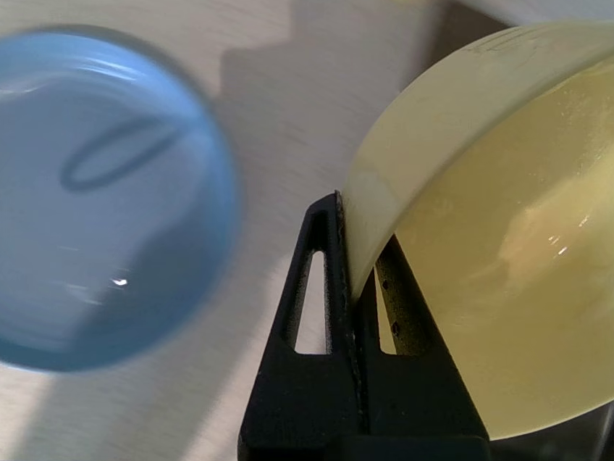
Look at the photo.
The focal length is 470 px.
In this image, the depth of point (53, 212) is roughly 30 centimeters.
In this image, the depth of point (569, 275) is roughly 16 centimeters.
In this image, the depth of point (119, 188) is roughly 31 centimeters.
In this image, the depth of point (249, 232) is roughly 32 centimeters.
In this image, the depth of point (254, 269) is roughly 33 centimeters.
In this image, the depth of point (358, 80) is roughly 33 centimeters.
